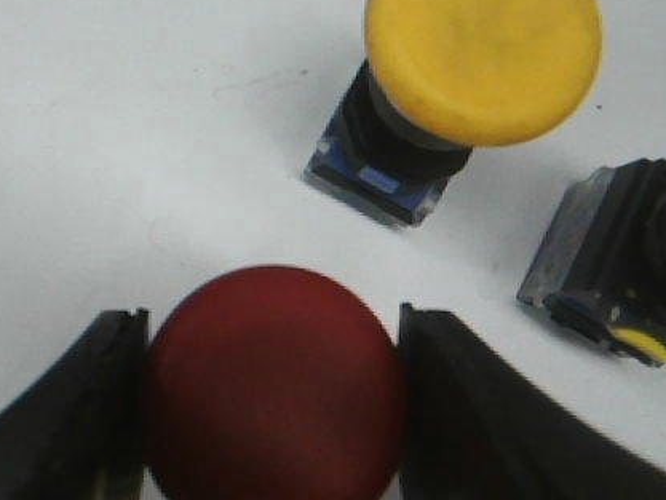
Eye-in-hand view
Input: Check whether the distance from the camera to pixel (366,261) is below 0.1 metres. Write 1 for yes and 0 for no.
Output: 0
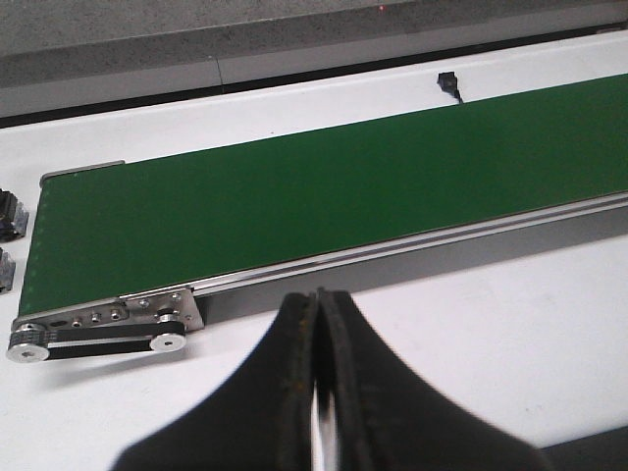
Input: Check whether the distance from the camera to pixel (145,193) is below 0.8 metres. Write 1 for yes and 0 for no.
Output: 1
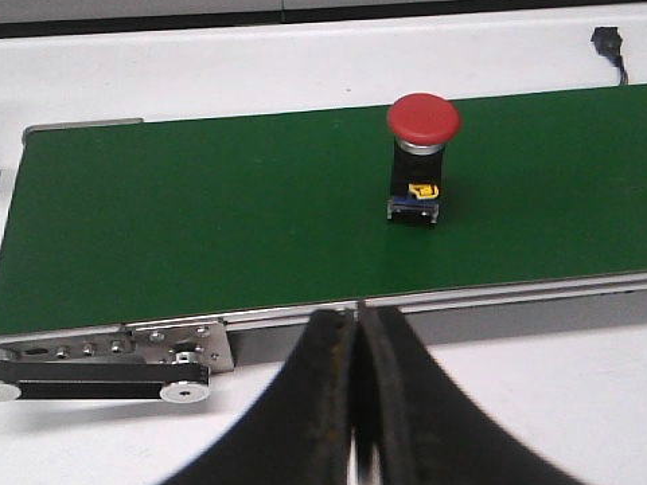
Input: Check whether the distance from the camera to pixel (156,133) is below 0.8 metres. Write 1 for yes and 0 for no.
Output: 1
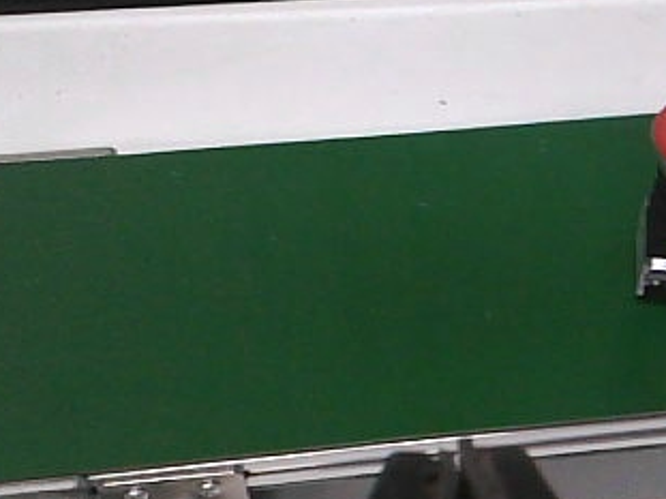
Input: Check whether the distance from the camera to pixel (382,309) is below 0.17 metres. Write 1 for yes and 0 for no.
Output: 0
